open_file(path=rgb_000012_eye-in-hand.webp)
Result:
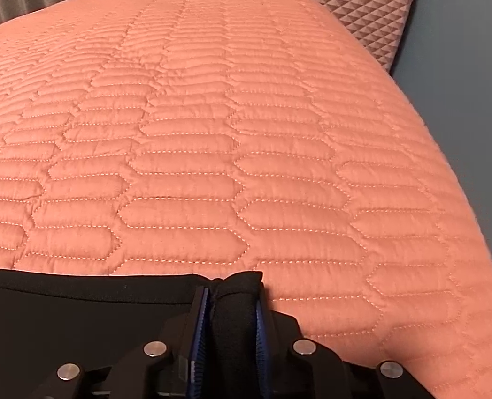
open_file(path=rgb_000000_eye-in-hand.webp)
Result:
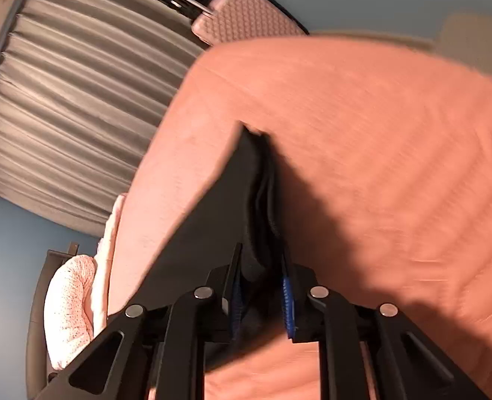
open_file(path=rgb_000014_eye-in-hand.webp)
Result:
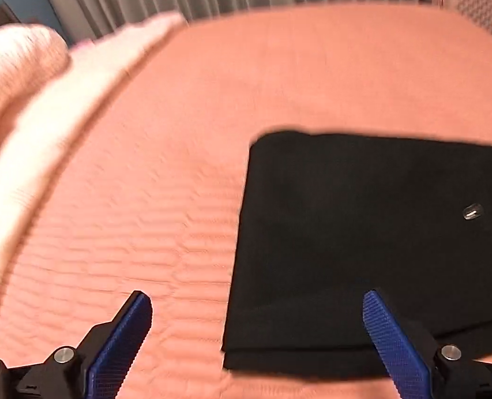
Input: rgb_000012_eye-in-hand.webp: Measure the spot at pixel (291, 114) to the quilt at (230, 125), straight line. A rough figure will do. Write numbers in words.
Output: four centimetres
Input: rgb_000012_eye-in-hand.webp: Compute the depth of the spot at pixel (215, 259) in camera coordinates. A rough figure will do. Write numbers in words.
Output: eleven centimetres
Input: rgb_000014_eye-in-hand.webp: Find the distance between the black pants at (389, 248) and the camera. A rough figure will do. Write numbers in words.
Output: twenty-five centimetres
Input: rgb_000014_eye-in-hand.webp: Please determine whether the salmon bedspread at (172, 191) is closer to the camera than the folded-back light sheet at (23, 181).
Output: yes
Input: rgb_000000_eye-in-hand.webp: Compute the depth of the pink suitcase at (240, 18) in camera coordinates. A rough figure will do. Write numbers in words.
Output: one hundred centimetres
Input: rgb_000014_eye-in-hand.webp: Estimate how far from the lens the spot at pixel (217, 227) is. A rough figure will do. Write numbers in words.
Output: thirty-three centimetres
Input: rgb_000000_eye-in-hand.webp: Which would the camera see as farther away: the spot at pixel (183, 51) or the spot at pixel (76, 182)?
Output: the spot at pixel (76, 182)
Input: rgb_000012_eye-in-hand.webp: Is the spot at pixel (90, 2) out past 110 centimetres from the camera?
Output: no
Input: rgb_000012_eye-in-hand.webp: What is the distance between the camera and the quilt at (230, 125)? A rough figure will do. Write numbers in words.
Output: seventeen centimetres
